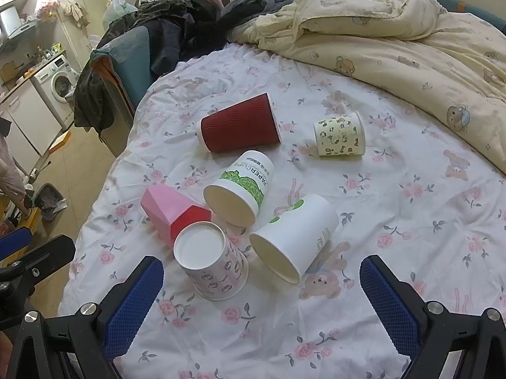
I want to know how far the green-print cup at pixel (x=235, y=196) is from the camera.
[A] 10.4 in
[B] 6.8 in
A
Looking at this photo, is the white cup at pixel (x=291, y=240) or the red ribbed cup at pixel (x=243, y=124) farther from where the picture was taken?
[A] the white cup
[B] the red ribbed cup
B
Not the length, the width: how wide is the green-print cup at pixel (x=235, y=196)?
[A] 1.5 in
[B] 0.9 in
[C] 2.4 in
C
